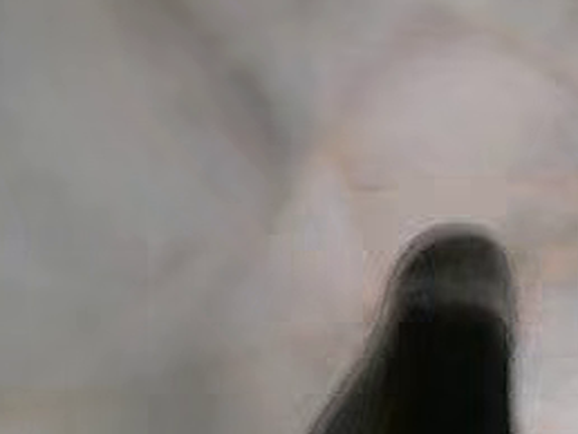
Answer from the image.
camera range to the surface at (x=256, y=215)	69.2 centimeters
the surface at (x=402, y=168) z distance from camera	67.6 centimeters
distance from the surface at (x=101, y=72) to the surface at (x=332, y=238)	24.4 centimeters
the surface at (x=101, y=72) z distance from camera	76.8 centimeters
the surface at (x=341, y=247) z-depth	66.9 centimeters
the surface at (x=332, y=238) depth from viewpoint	67.3 centimeters
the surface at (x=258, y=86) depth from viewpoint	72.6 centimeters
